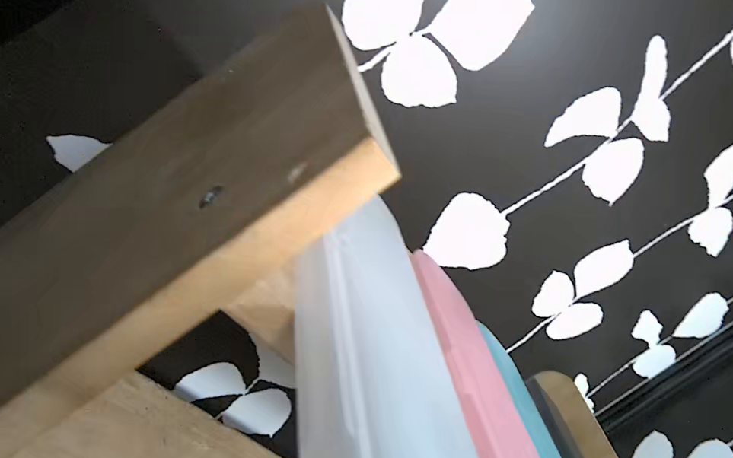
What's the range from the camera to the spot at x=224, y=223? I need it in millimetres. 164 millimetres.
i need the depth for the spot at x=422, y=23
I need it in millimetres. 453 millimetres.
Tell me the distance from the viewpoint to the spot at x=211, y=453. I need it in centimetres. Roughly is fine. 44 centimetres.
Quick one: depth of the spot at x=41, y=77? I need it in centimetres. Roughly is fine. 45 centimetres.
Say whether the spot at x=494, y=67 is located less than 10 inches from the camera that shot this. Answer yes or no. No.
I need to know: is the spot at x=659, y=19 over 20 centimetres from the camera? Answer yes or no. Yes.
